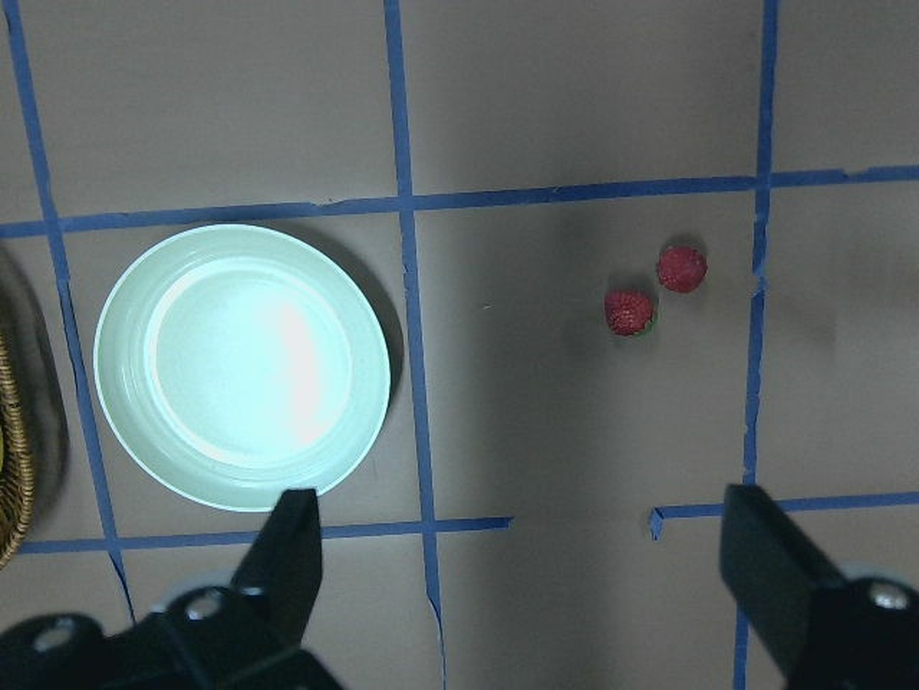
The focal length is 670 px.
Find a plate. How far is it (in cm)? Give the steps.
Pixel: (240, 358)
Edge pixels: (103, 409), (377, 323)
Size in pixels = sqrt((377 - 103)^2 + (409 - 323)^2) = 287 px
Actual size ≈ 19.8 cm
Depth = focal length * actual size / size in pixels = 670 * 19.8 / 287 = 46.2 cm
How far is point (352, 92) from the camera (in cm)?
43.4
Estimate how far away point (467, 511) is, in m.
0.504
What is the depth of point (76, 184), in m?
0.446
